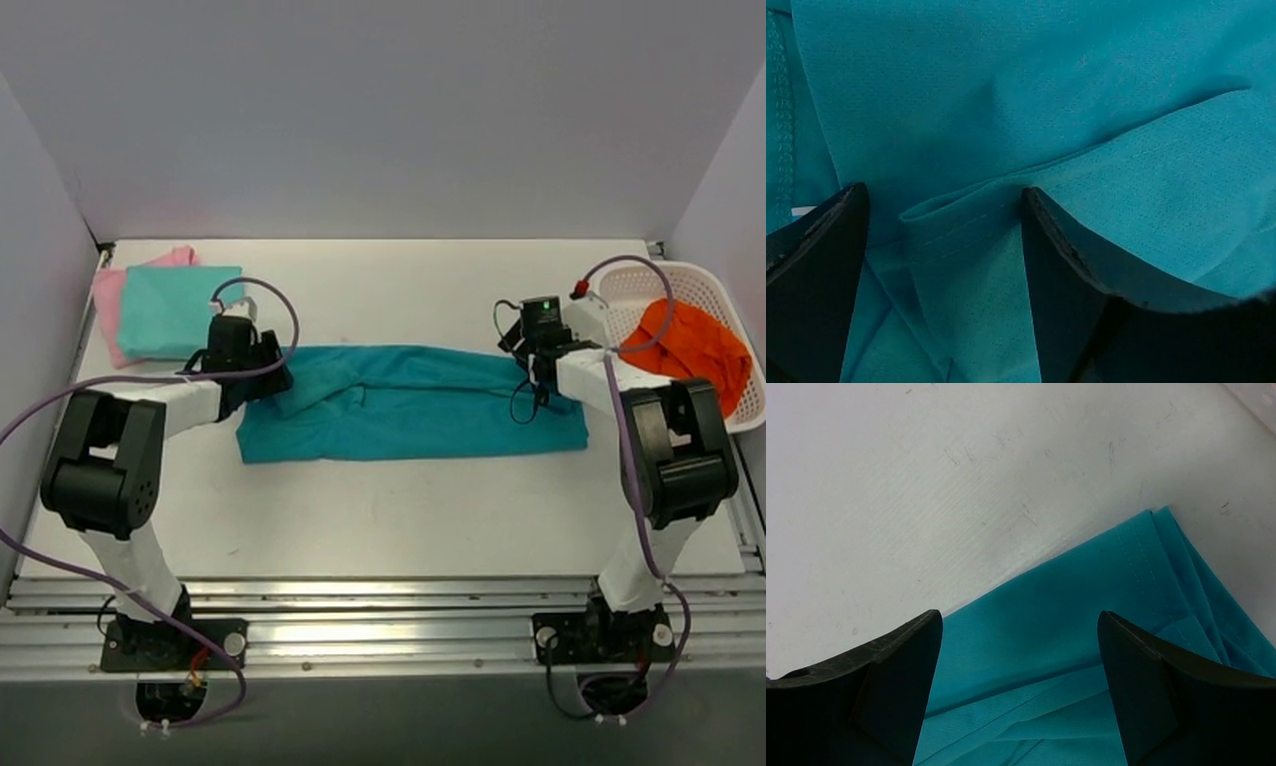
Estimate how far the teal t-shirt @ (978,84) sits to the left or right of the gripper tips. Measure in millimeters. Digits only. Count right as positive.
9
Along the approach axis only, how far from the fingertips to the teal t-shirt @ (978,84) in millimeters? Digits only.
32
